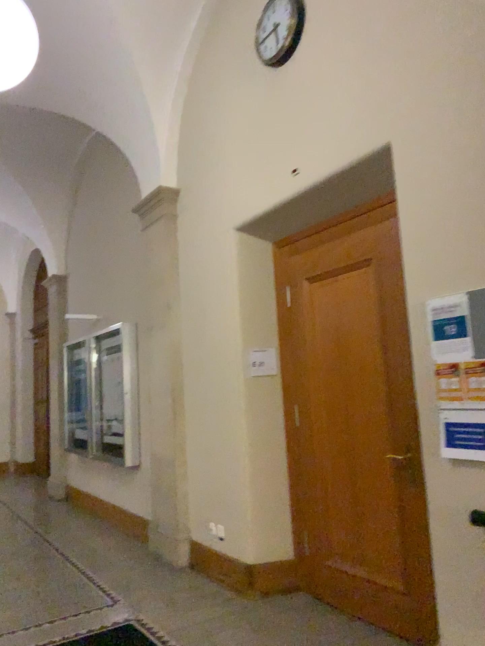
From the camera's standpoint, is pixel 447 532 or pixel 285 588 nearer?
pixel 447 532

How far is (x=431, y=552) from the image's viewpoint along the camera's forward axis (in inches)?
98.0

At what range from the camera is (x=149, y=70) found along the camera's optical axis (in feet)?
15.2

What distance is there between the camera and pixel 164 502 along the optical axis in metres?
4.77

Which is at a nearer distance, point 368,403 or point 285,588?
point 368,403

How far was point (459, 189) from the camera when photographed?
7.95 feet

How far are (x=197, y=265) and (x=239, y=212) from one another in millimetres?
754

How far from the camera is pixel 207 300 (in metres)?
4.41

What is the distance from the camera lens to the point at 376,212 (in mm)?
3285

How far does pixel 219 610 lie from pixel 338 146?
3.01m

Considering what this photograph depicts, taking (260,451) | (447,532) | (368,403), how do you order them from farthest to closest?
1. (260,451)
2. (368,403)
3. (447,532)

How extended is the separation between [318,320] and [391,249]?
30.4 inches

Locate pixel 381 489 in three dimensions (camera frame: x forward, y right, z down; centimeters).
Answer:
(318, 83, 103)

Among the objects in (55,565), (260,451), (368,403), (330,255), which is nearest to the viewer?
(368,403)

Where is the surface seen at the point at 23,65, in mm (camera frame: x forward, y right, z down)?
(2607, -1058, -1213)

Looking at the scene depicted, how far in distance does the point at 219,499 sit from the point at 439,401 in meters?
2.25

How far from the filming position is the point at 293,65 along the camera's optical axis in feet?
11.5

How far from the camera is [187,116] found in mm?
4797

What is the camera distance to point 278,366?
4043 mm

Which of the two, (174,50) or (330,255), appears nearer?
(330,255)

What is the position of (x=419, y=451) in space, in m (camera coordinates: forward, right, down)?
(2.74, 0.91, 0.69)

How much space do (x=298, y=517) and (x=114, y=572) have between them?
161 centimetres

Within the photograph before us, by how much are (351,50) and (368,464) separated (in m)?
2.42
